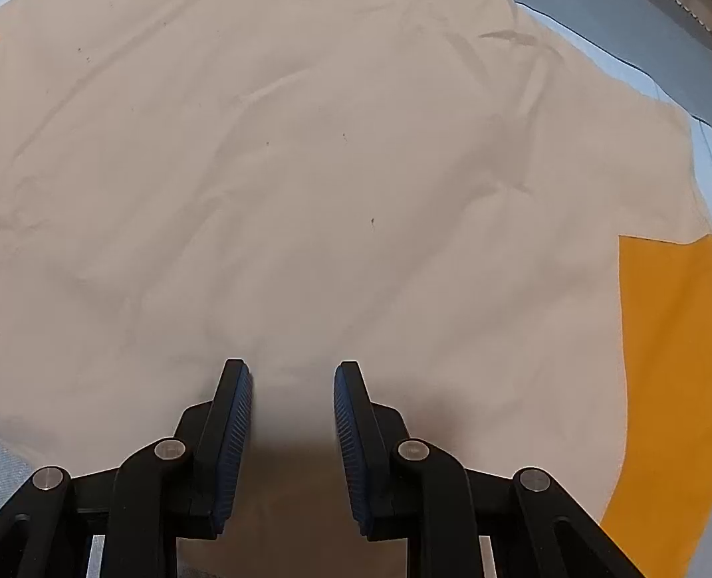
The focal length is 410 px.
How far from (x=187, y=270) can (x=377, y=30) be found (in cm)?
16.4

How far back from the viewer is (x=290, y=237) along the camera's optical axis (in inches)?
5.83

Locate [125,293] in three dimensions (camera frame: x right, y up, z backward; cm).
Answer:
(-8.2, -0.2, -13.0)

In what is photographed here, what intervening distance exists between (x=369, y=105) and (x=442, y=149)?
0.128 ft

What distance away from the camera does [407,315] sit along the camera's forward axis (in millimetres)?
145

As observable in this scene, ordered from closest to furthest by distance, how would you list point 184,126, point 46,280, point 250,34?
point 46,280 → point 184,126 → point 250,34

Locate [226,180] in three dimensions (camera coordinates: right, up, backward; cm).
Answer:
(-5.1, 4.3, -15.2)

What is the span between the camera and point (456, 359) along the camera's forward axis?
0.14m

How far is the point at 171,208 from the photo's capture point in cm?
14.3

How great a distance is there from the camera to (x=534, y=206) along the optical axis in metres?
0.17

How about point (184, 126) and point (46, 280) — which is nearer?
point (46, 280)

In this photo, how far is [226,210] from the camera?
14.7 cm

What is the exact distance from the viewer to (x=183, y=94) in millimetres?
165

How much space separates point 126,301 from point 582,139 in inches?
9.12

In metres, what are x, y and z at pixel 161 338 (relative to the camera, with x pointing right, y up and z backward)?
(-0.066, -0.018, -0.130)

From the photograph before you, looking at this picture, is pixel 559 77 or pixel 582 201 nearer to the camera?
pixel 582 201

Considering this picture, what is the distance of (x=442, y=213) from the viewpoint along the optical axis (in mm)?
157

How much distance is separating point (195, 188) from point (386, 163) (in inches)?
3.04

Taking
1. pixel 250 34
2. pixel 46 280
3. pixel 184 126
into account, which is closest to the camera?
pixel 46 280

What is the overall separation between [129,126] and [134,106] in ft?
0.04

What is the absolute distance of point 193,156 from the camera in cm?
15.4

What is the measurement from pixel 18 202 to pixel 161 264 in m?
0.08

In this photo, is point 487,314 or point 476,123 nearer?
point 487,314
